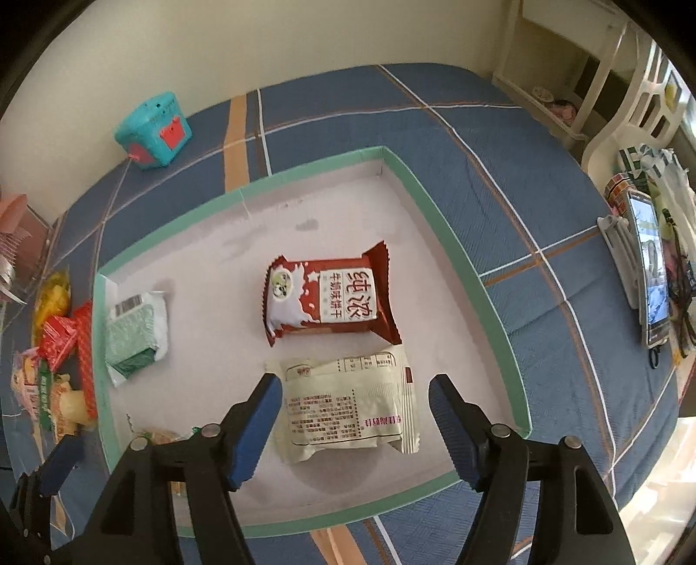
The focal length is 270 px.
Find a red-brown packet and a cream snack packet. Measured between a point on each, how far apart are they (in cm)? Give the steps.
Red-brown packet: pixel (320, 295), depth ~ 15.1 cm
Cream snack packet: pixel (349, 403), depth ~ 13.8 cm
Difference across the image ~ 6.1 cm
Depth difference = 15.1 - 13.8 = 1.3 cm
Total distance = sqrt(difference across the image**2 + depth difference**2) = sqrt(6.1**2 + 1.3**2) = 6.2 cm
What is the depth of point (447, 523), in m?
0.124
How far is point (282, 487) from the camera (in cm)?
13.9
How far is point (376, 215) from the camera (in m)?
0.200
